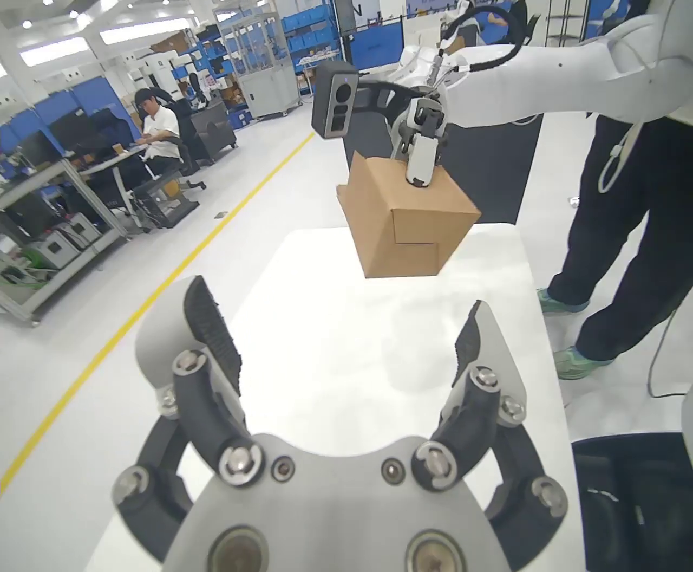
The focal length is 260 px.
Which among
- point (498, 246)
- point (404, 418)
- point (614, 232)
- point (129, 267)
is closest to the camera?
point (404, 418)

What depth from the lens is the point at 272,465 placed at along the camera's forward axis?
6.0cm

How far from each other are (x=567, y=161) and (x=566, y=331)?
1.701 metres

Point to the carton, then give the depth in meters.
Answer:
(407,222), 0.208 meters

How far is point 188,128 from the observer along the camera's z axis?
3.650 metres

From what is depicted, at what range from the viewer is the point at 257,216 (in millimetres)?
2367

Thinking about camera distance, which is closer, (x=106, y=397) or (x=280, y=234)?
(x=106, y=397)

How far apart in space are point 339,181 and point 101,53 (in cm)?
658.1

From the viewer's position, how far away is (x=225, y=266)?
1.918 m

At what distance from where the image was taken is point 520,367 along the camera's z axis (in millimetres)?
370

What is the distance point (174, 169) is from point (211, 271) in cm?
160.7

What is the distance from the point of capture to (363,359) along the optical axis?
1.455 ft

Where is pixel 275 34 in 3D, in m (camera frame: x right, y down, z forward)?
(-1.293, -5.310, 5.063)

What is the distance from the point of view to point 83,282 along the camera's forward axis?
7.511ft

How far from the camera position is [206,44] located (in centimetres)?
577.8

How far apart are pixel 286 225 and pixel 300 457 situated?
2.197m

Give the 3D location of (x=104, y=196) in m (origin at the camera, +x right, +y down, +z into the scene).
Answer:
(-2.438, -0.969, 2.560)

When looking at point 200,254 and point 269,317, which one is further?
point 200,254
